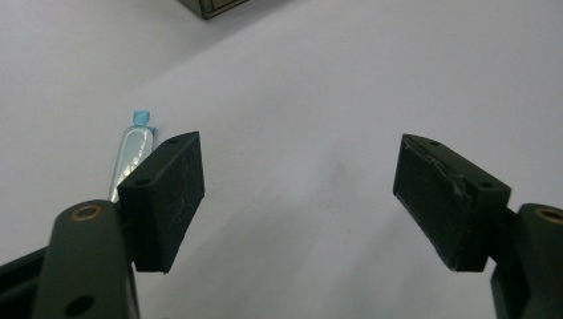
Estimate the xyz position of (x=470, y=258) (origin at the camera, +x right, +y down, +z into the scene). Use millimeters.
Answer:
(50, 26, 75)

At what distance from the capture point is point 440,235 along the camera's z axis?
0.268 feet

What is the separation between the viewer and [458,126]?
163 millimetres

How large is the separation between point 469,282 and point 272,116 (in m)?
0.12

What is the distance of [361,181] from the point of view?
0.14 meters

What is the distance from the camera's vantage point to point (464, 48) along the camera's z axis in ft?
0.65

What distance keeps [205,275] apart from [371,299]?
0.07 meters

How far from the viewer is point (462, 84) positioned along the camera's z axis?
18.1cm

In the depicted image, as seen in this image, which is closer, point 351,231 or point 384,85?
point 351,231

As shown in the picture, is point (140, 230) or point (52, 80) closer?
point (140, 230)

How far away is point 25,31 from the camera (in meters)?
0.20

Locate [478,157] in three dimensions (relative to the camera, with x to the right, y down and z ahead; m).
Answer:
(0.106, -0.001, 0.153)

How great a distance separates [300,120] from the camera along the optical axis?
0.532 ft

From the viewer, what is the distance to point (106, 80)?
175 millimetres

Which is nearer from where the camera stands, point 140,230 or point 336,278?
point 140,230

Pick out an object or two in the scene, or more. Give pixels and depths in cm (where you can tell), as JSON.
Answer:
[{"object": "vial", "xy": [134, 149], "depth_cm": 14.6}, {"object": "box", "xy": [214, 7]}]

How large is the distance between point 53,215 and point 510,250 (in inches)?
6.69

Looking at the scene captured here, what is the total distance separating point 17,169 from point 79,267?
0.427 feet
